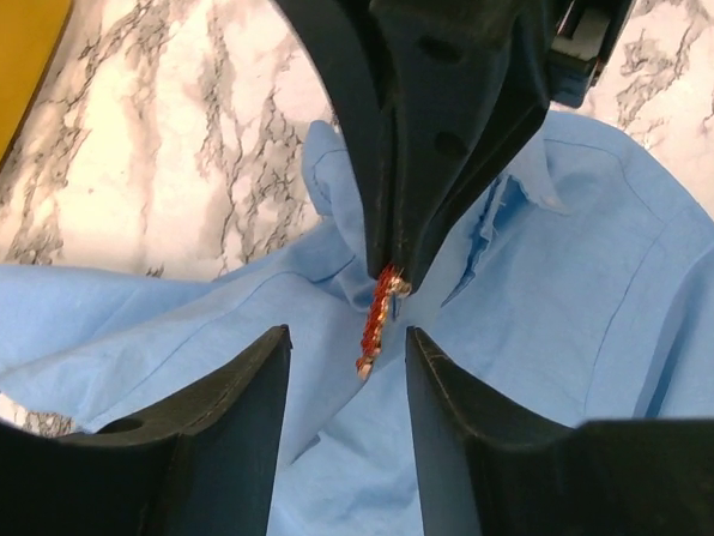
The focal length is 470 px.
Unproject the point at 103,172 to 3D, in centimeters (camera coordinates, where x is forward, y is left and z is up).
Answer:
(35.6, 19.1, 7.2)

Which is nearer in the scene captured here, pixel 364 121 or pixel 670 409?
pixel 364 121

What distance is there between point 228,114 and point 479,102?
0.300 m

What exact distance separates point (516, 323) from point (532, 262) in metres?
0.043

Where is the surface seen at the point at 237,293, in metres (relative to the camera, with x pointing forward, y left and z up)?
(0.223, 0.056, -0.012)

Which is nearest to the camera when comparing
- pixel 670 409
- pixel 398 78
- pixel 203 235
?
pixel 398 78

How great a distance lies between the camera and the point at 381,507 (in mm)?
310

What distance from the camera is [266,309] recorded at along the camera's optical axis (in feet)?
0.701

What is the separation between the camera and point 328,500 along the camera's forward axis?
1.031 ft

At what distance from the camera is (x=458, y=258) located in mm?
250

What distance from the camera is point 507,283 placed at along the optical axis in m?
0.314

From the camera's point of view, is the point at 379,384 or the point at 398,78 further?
the point at 379,384

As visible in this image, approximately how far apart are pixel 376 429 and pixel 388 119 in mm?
250

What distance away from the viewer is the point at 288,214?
341mm

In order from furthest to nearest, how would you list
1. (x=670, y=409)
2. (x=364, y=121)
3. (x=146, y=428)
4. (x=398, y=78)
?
(x=670, y=409) → (x=364, y=121) → (x=398, y=78) → (x=146, y=428)

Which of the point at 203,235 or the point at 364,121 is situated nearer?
the point at 364,121

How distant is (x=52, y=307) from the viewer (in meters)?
0.289

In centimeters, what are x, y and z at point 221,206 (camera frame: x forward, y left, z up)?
(34.6, 9.9, 4.5)

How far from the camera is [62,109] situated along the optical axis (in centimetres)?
36.3

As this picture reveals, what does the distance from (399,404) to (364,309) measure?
5.79 inches

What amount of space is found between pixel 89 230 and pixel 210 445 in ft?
1.100

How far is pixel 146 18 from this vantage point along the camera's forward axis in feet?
1.189
